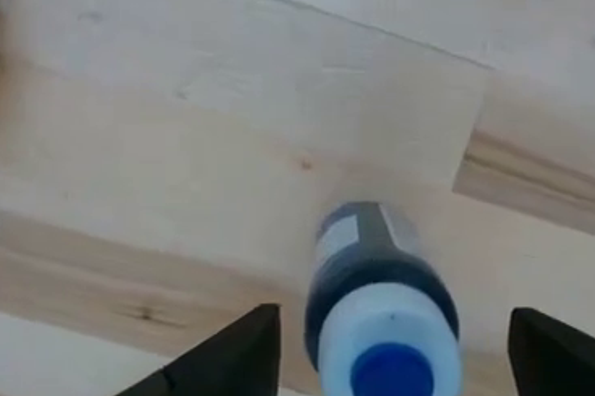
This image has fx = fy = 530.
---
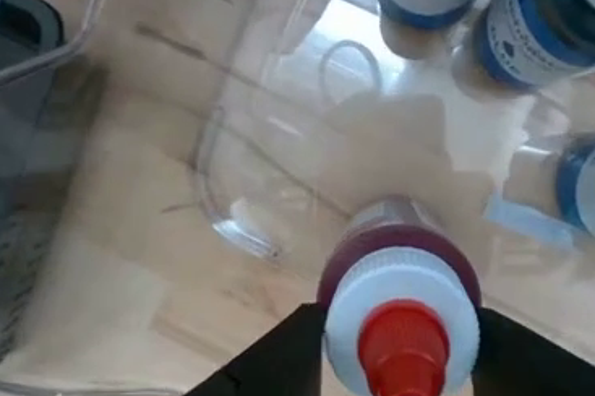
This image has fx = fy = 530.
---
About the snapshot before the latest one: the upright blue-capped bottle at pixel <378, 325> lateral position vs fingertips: 5 millimetres left
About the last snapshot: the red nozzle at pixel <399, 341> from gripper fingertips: 26 millimetres
